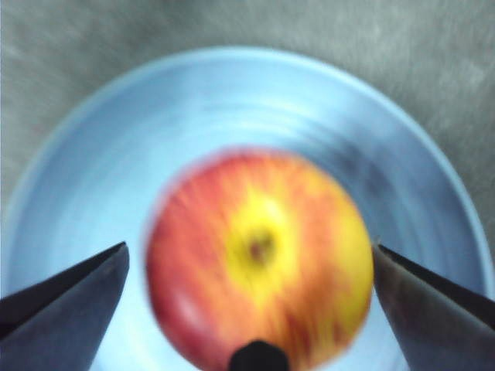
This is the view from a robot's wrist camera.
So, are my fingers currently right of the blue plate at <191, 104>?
yes

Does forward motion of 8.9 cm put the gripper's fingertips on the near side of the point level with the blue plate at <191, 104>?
no

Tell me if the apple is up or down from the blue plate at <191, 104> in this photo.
down

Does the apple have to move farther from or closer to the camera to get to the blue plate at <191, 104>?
farther

